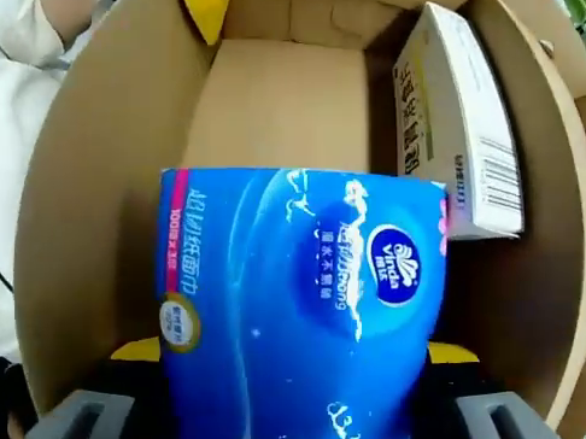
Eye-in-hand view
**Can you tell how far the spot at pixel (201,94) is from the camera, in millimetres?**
The distance from the camera to the spot at pixel (201,94) is 132 mm.

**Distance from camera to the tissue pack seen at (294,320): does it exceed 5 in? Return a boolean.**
false

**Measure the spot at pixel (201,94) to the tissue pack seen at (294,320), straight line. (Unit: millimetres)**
The estimated distance from the tissue pack seen at (294,320) to the spot at pixel (201,94) is 134 mm.

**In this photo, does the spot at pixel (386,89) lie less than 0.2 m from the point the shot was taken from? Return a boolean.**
true

